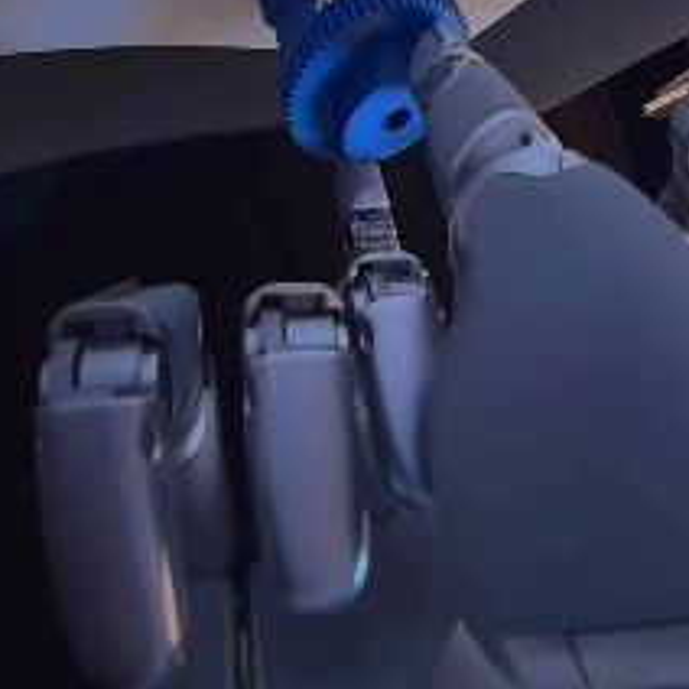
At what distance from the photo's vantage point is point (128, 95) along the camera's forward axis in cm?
19.0

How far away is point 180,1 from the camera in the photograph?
13.7cm

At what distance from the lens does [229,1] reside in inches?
5.79

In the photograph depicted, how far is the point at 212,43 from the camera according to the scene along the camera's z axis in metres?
0.170

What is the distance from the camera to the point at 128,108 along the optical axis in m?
0.200
